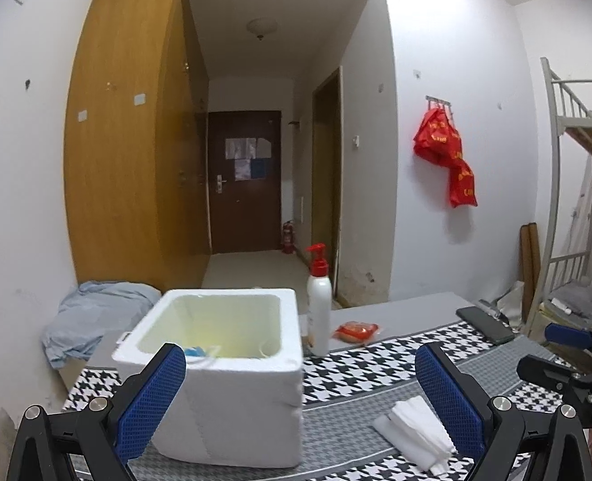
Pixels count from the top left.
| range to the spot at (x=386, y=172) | 1.52 meters |
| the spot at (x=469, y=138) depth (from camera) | 1.45 meters |
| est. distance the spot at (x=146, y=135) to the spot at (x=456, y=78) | 1.87 meters |
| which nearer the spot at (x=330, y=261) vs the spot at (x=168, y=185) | The spot at (x=168, y=185) |
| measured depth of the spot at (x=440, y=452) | 0.21 meters |
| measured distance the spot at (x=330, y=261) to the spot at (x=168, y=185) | 1.96 meters |
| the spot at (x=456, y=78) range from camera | 1.35 meters |
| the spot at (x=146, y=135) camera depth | 1.19 meters |
